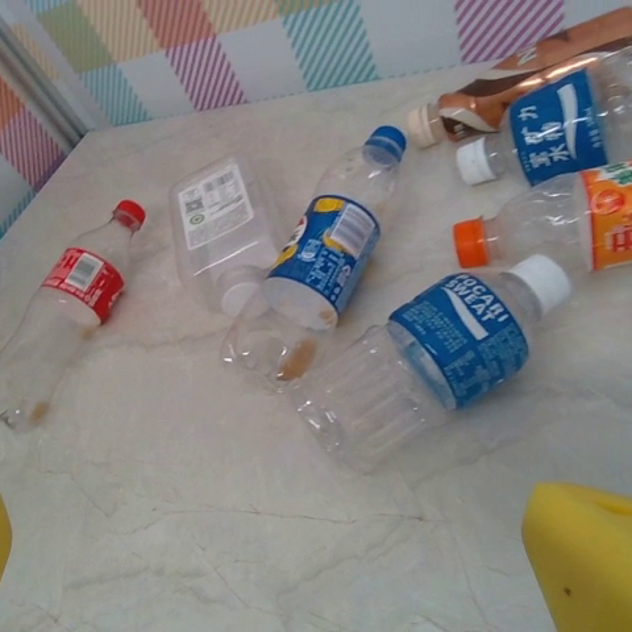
In the wrist camera frame, the gripper points at the brown bottle at <468, 112> by going up.
Measured along the approach axis, the fingertips are short of the brown bottle at <468, 112> by 14.2 inches.
Moving straight along its axis, the tool tip reaches the level of the blue-labelled bottle at <275, 339> after 8.3 inches.
In this image, the orange cap at <470, 249> sits on the gripper's right.
Lining my fingers up with the brown bottle at <468, 112> takes a sideways move of 6.4 inches right.
The orange cap at <470, 249> sits 12.5 inches from the camera.
